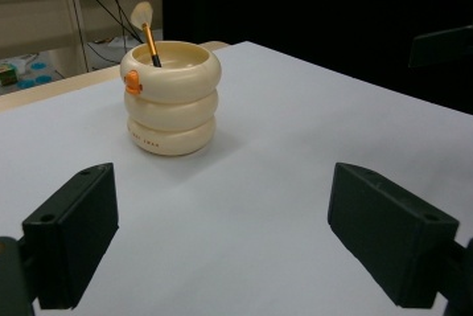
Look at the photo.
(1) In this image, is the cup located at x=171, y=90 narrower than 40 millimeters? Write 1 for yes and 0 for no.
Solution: 0
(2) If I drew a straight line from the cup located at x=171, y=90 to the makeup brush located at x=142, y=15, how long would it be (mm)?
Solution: 103 millimeters.
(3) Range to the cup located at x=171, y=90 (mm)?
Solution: 262 millimeters.
